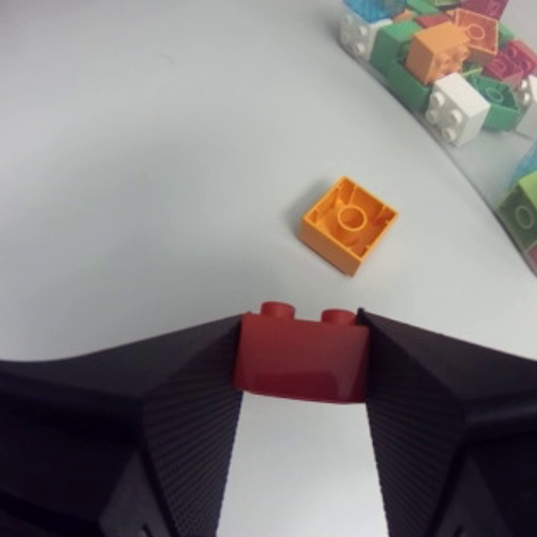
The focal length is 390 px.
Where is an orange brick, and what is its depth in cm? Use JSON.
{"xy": [348, 221], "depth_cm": 17.6}
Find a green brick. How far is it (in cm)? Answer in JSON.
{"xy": [532, 199], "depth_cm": 16.9}
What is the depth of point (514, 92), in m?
0.151
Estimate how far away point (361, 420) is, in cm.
14.5
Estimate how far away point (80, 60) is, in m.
0.242
